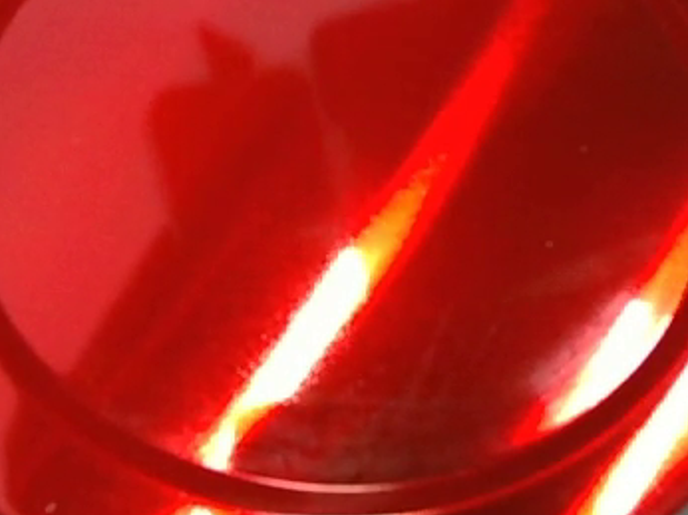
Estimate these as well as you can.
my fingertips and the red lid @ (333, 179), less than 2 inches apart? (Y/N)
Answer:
N
